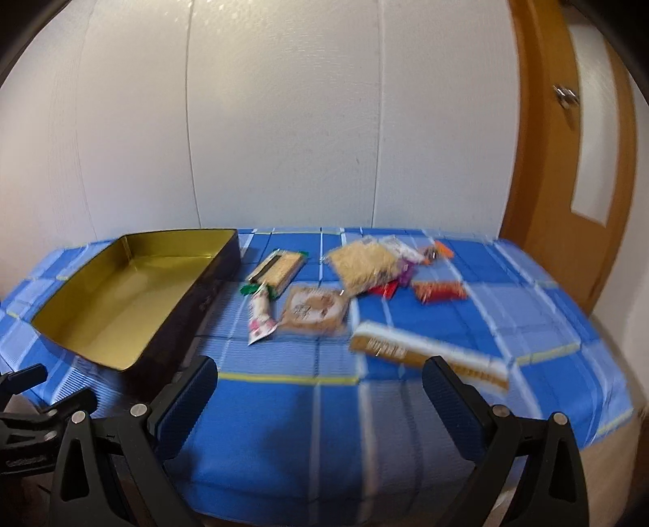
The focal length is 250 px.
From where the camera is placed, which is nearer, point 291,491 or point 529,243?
point 291,491

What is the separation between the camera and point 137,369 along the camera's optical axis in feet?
0.494

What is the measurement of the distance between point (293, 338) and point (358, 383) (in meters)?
0.082

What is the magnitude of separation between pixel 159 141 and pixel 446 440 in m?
0.677

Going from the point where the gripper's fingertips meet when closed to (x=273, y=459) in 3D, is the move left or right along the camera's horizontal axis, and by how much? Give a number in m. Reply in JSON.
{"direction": "left", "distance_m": 0.034}

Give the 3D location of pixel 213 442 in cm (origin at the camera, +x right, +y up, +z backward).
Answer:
(-8.1, -12.2, -15.0)

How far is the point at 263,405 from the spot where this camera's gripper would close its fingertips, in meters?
0.095

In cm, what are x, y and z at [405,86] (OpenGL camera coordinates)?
(16.9, 38.7, -35.3)

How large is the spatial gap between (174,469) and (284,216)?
0.483m

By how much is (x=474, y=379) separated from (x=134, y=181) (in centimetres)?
72.4

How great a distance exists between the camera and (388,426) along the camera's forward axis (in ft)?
0.544

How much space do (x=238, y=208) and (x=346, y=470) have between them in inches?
19.87

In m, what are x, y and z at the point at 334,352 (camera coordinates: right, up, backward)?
(0.014, -0.066, -0.232)

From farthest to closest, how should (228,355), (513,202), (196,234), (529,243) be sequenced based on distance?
(529,243) > (513,202) > (196,234) > (228,355)

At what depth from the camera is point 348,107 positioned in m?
0.388

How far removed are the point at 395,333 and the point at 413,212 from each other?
0.368 metres

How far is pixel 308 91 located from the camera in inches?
14.45

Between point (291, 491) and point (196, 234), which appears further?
point (196, 234)

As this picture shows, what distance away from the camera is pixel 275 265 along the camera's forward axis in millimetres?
333

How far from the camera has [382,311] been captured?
0.920 ft

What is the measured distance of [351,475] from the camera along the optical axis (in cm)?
13.5

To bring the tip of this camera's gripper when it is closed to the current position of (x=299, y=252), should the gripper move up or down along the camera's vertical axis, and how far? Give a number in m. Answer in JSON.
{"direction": "up", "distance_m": 0.083}

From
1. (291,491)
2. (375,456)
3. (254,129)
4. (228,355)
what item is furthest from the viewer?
(254,129)

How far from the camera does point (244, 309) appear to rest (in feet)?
0.930

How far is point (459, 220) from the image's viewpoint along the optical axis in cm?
51.7

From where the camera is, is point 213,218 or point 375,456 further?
point 213,218

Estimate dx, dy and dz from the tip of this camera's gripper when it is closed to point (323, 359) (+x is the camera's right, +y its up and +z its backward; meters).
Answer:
(0.003, -0.034, -0.095)
